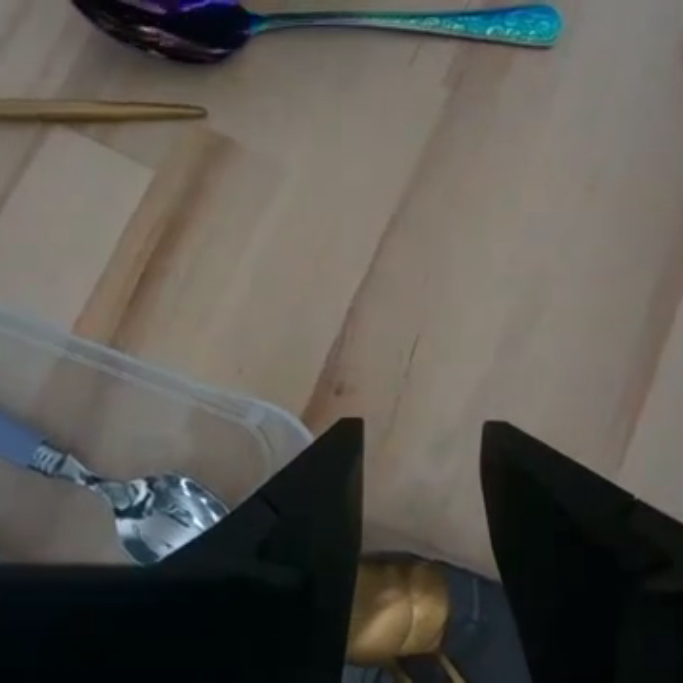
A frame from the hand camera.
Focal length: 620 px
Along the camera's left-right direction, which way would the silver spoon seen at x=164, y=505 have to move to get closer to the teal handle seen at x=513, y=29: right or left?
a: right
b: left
a
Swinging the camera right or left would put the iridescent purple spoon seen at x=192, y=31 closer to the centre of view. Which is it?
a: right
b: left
b
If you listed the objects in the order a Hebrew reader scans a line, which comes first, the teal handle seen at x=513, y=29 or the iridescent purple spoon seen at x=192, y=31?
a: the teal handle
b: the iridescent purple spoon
a
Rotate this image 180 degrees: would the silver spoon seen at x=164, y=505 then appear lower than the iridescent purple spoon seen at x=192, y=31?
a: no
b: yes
a
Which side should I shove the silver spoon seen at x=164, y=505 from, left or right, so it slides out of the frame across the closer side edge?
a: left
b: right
b
